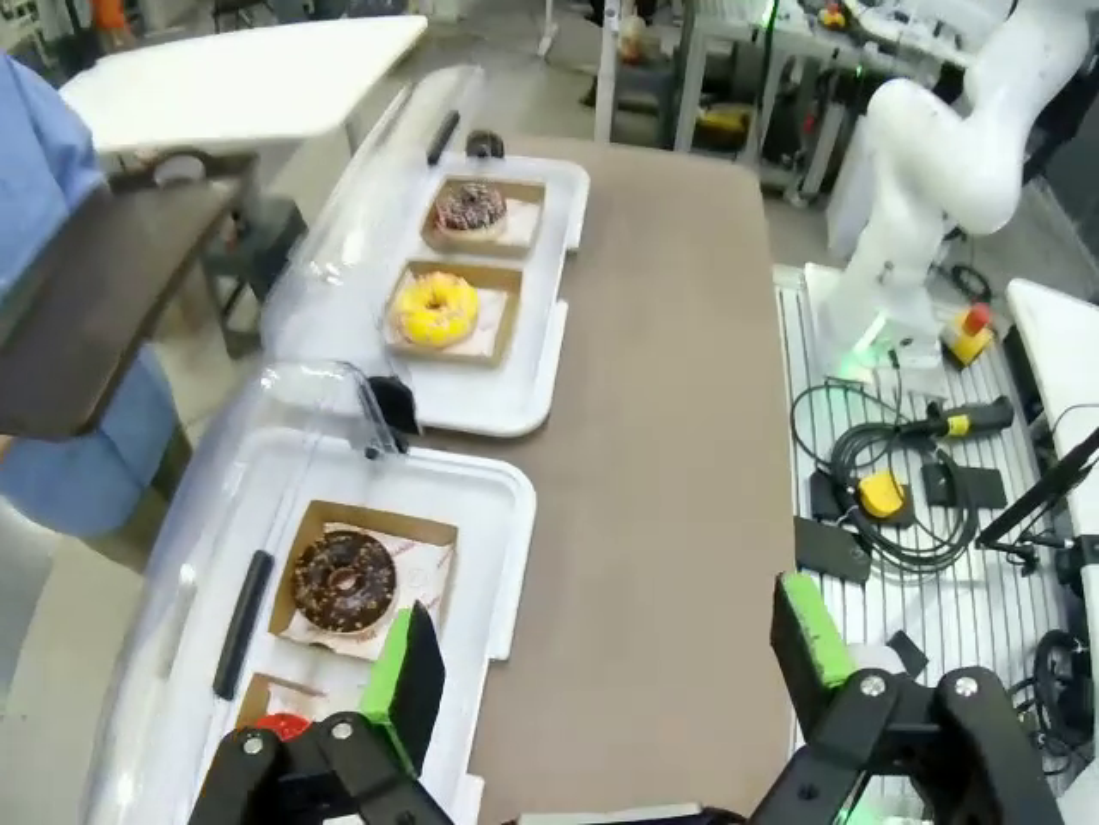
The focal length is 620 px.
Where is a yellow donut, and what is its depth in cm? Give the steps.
Position in the image: (437, 305)
Edges: (395, 310), (478, 310)
Span in pixels = 478 - 395 = 83 px
Real span ≈ 8.9 cm
Depth = focal length * real span / span in pixels = 620 * 8.9 / 83 = 66.5 cm
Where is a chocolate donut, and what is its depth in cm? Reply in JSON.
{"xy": [346, 574], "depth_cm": 49.5}
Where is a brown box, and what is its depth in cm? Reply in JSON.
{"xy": [528, 193], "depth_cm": 80.2}
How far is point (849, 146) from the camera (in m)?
2.092
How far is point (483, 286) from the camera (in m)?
0.713
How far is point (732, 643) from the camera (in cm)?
50.5
